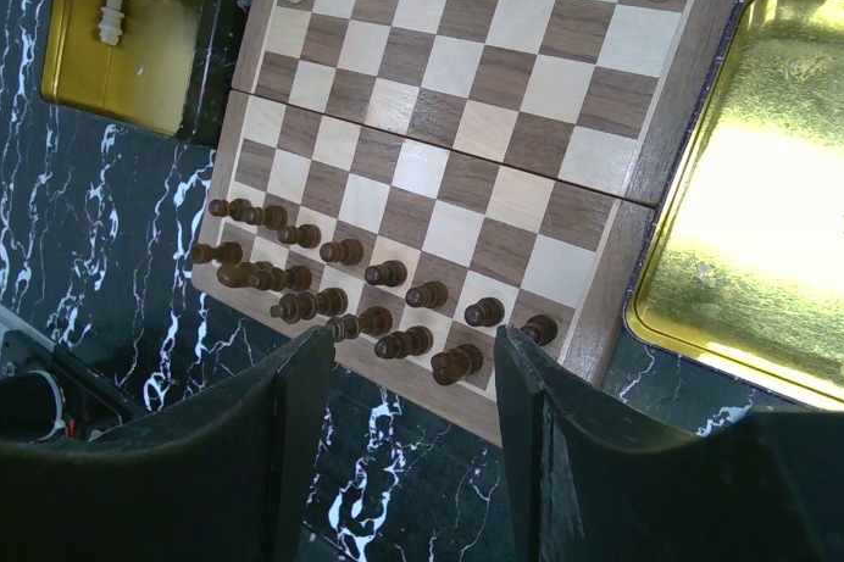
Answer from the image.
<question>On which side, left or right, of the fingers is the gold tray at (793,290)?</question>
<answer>Right</answer>
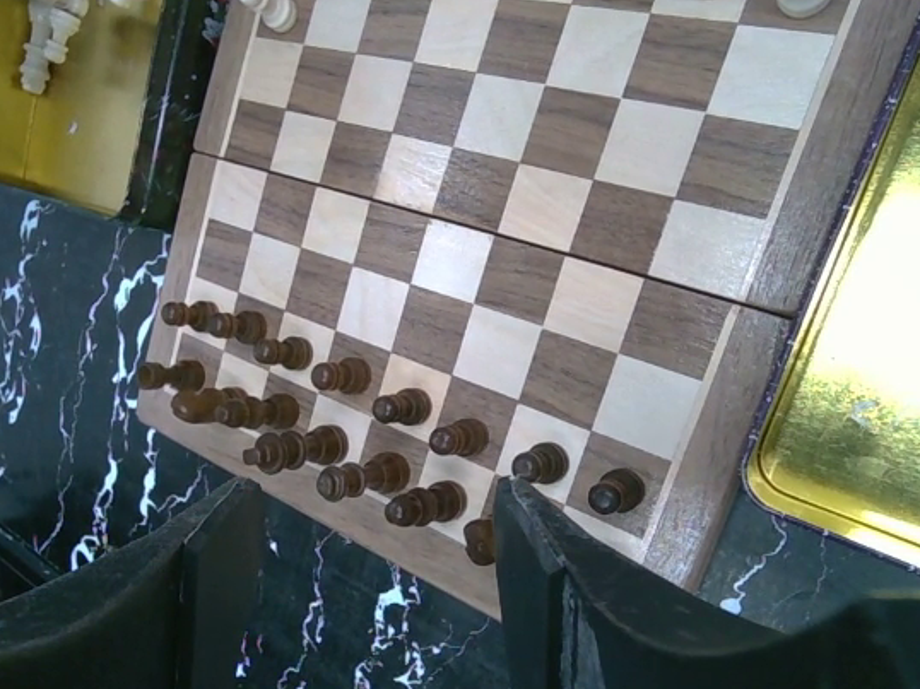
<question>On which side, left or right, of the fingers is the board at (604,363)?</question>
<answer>Right</answer>
